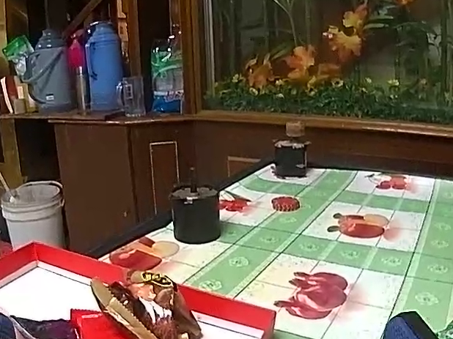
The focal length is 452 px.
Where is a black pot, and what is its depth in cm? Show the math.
Position in the image: (196, 212)
Opposite edges: (171, 214), (219, 209)
Apparent size = sqrt((219 - 171)^2 + (214 - 209)^2) = 48 px
Actual size: about 5.7 cm
Distance = focal length * actual size / apparent size = 452 * 5.7 / 48 = 53.7 cm
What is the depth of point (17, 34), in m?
2.077
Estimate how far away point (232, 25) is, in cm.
160.5
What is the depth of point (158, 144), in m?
1.698
